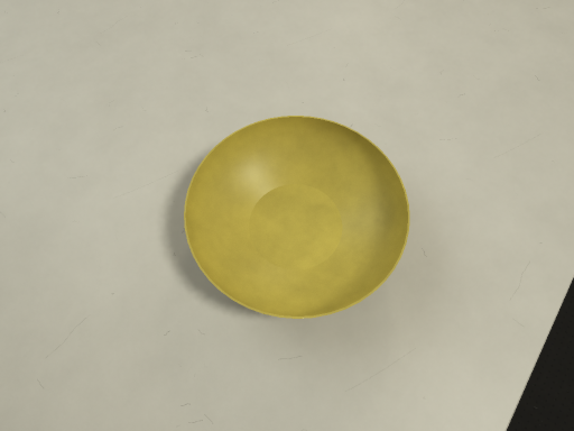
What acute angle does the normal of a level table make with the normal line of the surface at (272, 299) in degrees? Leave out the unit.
40

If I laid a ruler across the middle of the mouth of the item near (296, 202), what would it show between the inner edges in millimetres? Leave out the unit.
209

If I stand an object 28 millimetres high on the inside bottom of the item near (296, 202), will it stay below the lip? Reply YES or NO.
YES

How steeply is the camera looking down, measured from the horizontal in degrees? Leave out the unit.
65

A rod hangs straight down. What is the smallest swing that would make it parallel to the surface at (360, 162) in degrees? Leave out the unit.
43

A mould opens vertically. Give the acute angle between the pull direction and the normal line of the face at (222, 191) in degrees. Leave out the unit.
37

